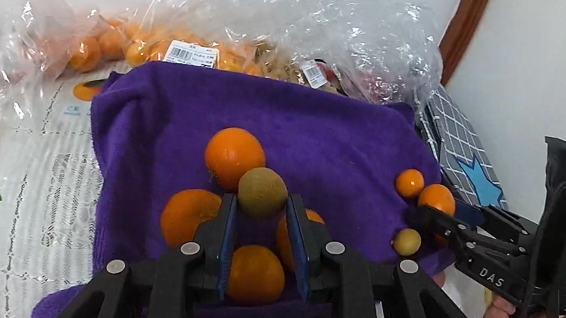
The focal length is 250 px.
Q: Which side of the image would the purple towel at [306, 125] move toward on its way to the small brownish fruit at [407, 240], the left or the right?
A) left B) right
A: B
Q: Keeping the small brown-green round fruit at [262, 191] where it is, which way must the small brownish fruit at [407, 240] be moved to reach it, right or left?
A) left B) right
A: A
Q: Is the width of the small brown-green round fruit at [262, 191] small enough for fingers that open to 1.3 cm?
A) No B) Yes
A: A
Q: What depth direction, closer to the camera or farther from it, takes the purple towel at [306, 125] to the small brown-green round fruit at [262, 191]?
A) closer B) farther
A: A
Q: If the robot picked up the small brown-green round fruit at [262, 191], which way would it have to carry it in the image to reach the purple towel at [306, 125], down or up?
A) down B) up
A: B
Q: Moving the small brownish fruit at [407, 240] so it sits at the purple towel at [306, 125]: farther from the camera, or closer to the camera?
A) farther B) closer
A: A
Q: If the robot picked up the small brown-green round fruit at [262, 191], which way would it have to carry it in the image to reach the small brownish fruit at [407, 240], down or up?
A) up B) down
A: B
